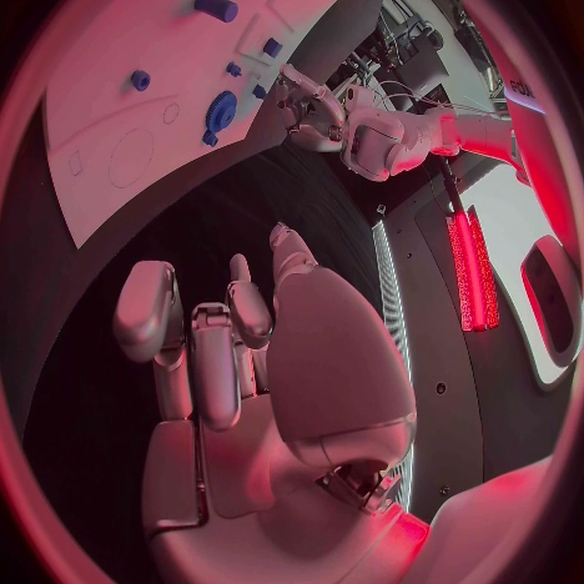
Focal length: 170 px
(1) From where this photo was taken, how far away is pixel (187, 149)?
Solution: roughly 19.8 cm
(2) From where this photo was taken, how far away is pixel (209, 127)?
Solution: roughly 19.6 cm
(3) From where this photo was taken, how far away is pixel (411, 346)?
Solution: roughly 124.8 cm
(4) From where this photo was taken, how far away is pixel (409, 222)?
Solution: roughly 198.0 cm
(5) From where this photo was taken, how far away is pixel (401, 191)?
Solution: roughly 224.3 cm
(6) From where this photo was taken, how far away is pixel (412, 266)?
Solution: roughly 163.5 cm
